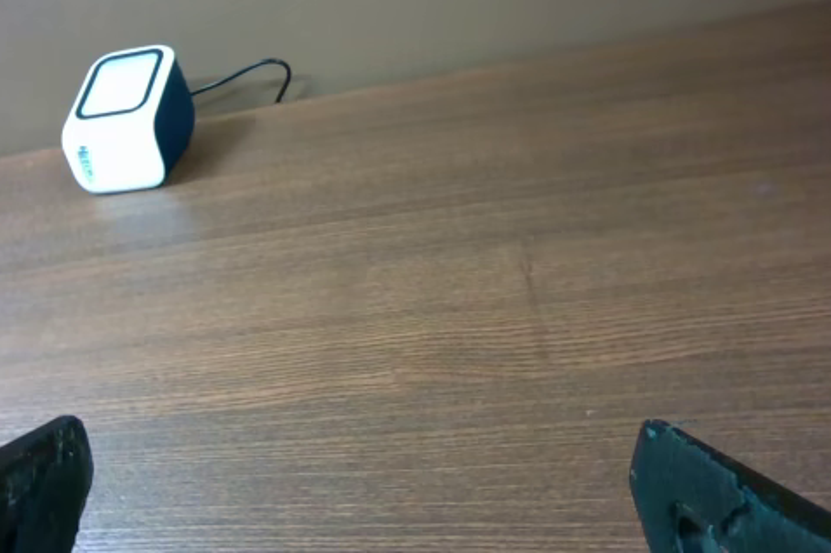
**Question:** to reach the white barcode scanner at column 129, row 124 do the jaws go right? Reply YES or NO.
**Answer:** NO.

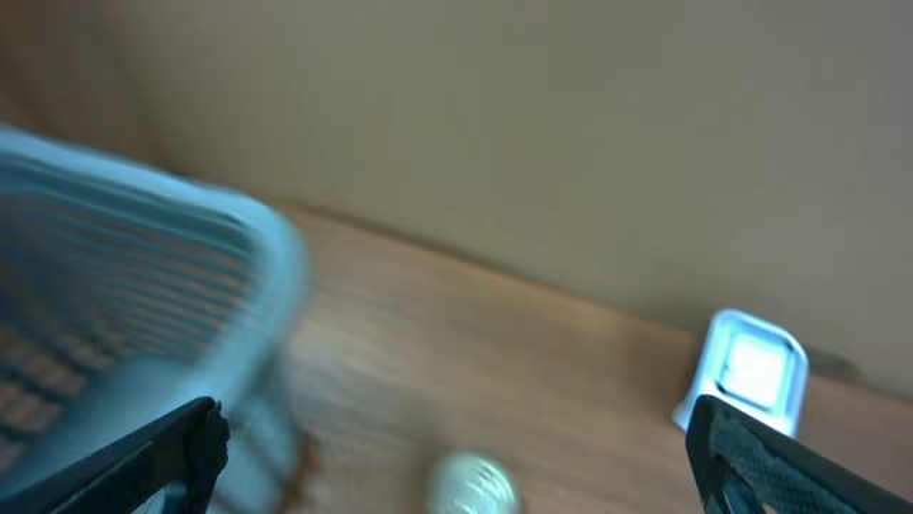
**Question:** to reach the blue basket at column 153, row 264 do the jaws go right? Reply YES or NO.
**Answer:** NO.

